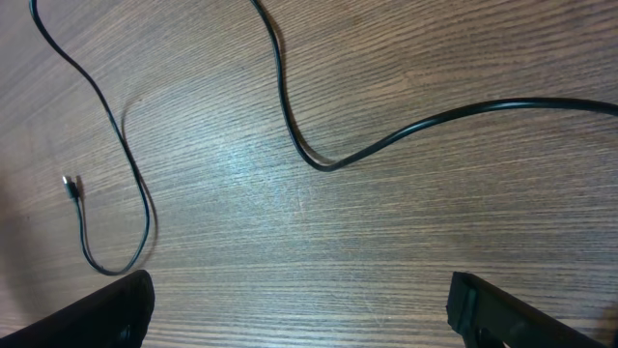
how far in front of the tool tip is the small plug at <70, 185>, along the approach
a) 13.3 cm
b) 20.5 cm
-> b)
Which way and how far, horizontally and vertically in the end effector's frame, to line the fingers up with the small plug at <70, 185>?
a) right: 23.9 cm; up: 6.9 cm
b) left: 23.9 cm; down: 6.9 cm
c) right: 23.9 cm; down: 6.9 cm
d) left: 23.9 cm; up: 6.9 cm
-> b)
